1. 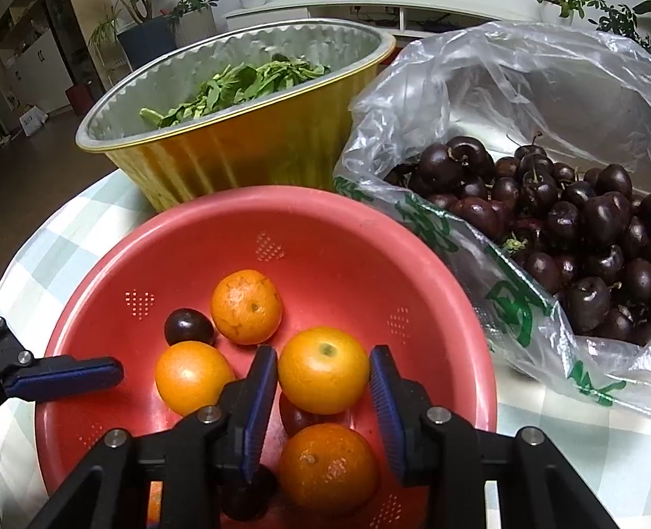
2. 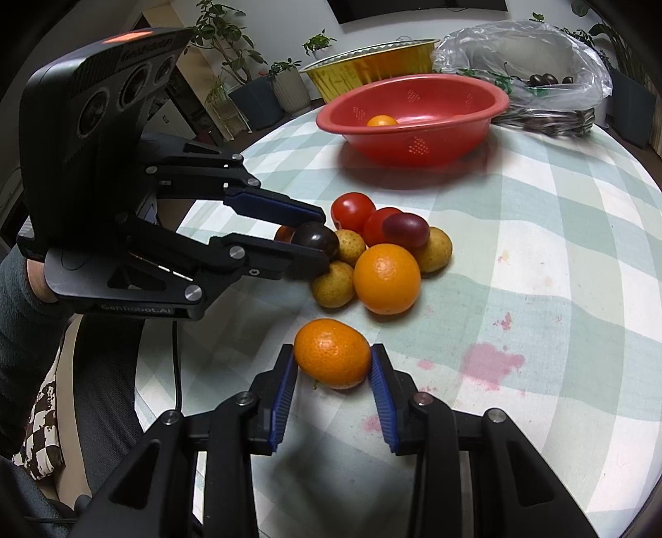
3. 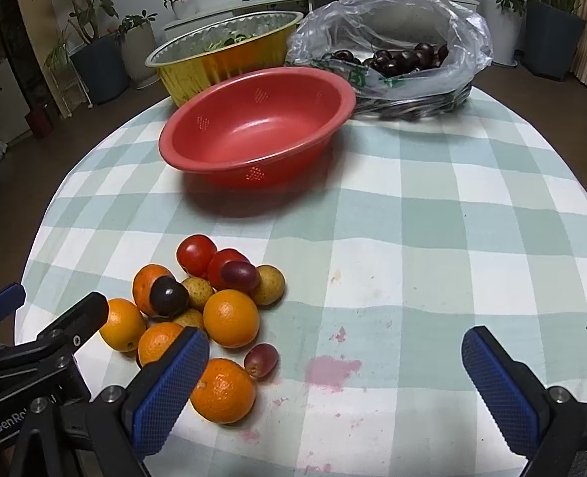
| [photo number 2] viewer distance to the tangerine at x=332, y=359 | 10.1 centimeters |
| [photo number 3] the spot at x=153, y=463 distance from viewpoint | 14.8 centimeters |
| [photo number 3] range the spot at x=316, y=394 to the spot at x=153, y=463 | 12.4 centimeters |
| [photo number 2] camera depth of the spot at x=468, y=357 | 10.9 centimeters |
